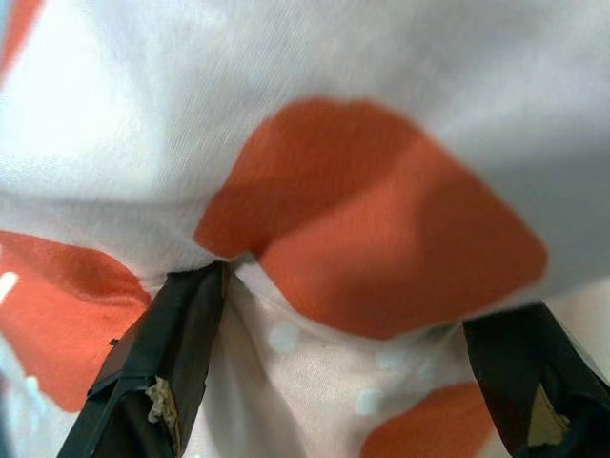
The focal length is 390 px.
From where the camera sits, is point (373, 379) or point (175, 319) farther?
point (373, 379)

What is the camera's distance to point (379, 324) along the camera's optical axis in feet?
0.257

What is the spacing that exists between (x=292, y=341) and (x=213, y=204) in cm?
4.4

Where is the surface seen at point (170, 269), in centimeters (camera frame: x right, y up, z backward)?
(-3.1, -1.0, -8.6)

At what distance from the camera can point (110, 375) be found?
0.216ft

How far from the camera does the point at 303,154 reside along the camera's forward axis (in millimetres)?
62

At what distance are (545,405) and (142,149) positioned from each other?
0.269 ft

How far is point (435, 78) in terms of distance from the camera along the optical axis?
57mm

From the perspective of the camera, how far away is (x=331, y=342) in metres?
0.093

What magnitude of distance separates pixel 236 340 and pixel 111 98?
6.2 centimetres

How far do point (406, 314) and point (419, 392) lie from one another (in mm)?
33

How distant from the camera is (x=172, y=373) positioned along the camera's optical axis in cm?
6.8

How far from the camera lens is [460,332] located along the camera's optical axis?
0.089 m

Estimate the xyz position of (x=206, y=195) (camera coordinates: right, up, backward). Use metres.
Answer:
(-0.018, 0.005, -0.069)

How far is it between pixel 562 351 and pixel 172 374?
0.224 ft

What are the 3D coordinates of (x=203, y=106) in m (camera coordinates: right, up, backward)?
(-0.016, 0.018, -0.060)

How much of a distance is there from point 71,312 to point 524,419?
111 millimetres

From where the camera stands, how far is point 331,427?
0.339 ft

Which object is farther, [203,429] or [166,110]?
[203,429]

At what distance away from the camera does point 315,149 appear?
62mm

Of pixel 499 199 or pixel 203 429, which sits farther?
pixel 203 429
